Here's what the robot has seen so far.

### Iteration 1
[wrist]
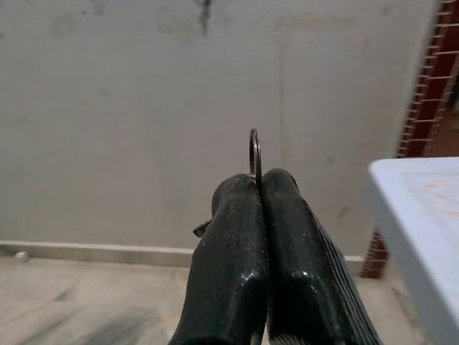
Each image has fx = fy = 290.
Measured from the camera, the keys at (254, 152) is 0.12 m away.
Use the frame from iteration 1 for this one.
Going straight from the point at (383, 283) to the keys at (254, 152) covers 1.06 m.

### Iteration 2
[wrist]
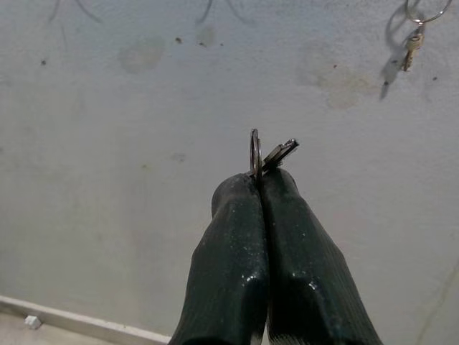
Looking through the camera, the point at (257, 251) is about 0.06 m away.
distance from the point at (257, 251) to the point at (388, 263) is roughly 0.53 m
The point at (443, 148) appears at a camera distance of 0.38 m.

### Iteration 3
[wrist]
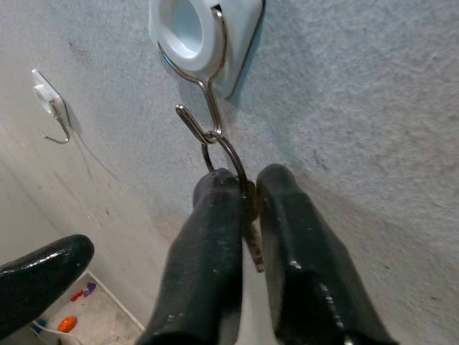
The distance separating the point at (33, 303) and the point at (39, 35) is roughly 0.17 m.
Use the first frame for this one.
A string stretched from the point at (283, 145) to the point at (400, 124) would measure 0.30 m.
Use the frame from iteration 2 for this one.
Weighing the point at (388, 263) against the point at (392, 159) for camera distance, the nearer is the point at (392, 159).
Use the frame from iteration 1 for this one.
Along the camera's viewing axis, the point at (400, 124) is 0.74 m out.
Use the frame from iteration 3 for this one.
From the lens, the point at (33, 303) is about 0.14 m away.
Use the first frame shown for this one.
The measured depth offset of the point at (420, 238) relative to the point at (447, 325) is 0.05 m.
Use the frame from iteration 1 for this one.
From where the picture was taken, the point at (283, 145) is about 0.79 m away.
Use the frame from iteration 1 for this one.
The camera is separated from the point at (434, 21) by 0.58 m.
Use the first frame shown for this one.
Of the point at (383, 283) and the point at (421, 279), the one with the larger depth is the point at (383, 283).
